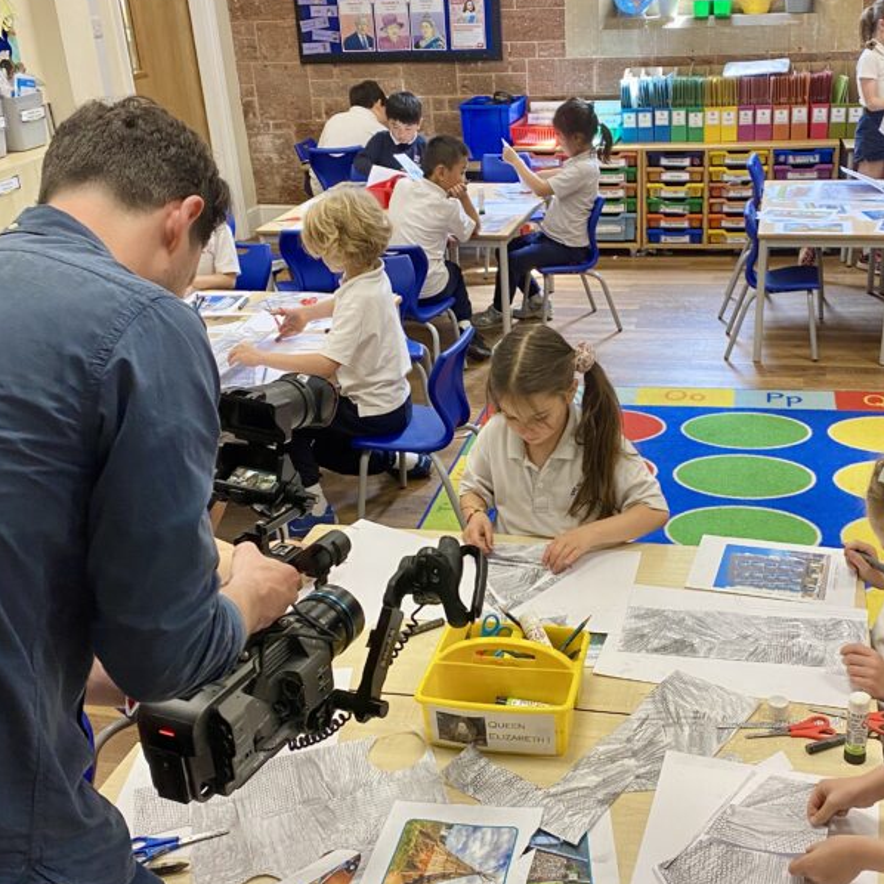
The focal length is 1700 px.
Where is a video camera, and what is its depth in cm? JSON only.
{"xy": [300, 636], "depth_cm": 178.8}
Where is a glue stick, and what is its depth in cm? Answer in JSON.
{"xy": [856, 729], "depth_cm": 197.6}
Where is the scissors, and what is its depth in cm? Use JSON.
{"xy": [167, 844], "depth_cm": 190.8}
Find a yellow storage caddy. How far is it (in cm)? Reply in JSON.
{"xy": [503, 691], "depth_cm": 210.5}
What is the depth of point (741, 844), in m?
1.86
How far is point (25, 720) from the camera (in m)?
1.57
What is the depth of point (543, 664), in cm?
209.2
